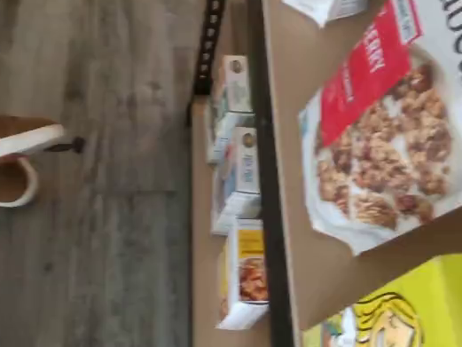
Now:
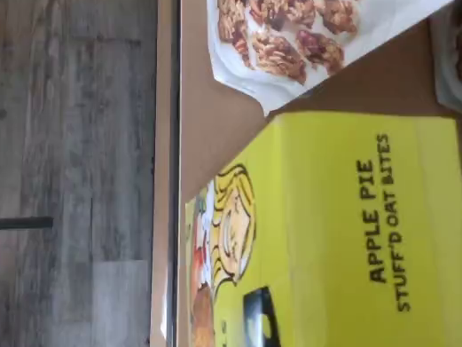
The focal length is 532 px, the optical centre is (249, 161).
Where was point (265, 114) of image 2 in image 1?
[356, 253]
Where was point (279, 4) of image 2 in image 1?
[381, 176]
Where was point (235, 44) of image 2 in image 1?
[336, 202]
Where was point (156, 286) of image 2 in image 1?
out of view
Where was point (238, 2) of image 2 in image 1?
[340, 172]
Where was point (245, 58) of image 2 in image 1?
[344, 212]
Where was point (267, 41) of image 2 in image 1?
[366, 200]
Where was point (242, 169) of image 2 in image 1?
[394, 295]
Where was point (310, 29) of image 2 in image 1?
[407, 192]
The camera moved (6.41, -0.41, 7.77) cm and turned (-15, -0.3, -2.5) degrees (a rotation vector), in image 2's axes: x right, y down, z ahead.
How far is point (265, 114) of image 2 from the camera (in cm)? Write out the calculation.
Same point in image 1: (356, 253)
Lens distortion: small
Corrected for the turn = (356, 253) rotated by (15, 0.3, 2.5) degrees = (357, 117)
Shift in x = 357 - 265 = 92 px
Pixels from centre = 357 - 249 = 108 px
Depth = (focal length · move right - pixels from centre · move ahead) / shift = (532 · 6.41 - 108 · 7.77) / 92 = (3410.12 - 839.16) / 92 = 2570.96 / 92 = 27.9 cm
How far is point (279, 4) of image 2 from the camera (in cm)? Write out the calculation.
Same point in image 1: (381, 176)
Lens distortion: small
Corrected for the turn = (381, 176) rotated by (15, 0.3, 2.5) degrees = (390, 40)
Shift in x = 390 - 279 = 111 px
Pixels from centre = 390 - 249 = 141 px
Depth = (focal length · move right - pixels from centre · move ahead) / shift = (532 · 6.41 - 141 · 7.77) / 111 = (3410.12 - 1095.57) / 111 = 2314.55 / 111 = 20.9 cm
